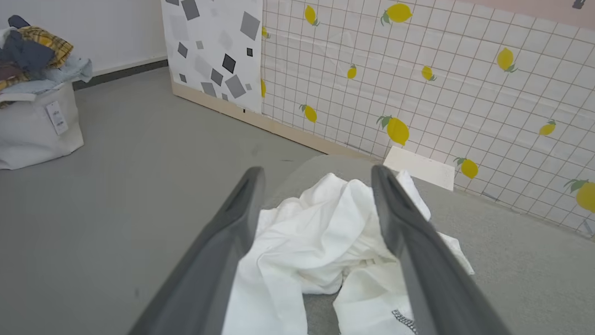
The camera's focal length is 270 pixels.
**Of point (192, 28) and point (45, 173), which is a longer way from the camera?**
Point (192, 28).

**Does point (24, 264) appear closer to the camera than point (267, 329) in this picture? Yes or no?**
No.

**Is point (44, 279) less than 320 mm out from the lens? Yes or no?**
No.

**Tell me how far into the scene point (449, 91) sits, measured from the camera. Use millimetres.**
801 mm.

